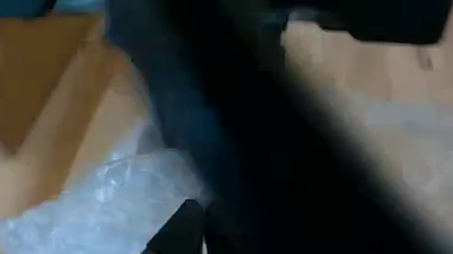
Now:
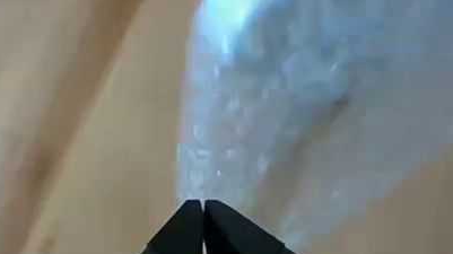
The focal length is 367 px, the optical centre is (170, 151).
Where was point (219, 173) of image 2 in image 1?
out of view
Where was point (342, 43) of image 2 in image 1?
hidden
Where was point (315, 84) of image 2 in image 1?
hidden
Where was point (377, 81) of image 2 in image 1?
hidden
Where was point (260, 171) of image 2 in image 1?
out of view
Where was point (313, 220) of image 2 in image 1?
out of view
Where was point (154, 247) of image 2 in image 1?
on the gripper
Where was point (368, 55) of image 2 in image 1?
hidden
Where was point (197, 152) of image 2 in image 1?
out of view
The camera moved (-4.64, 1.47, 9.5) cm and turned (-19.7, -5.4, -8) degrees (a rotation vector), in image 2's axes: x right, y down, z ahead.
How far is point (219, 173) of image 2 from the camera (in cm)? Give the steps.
Match in image 1: out of view, so can't triangulate
Estimated depth ≈ 18.2 cm
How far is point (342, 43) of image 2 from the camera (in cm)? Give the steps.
Match in image 1: hidden, so can't triangulate
Estimated depth ≈ 19.4 cm
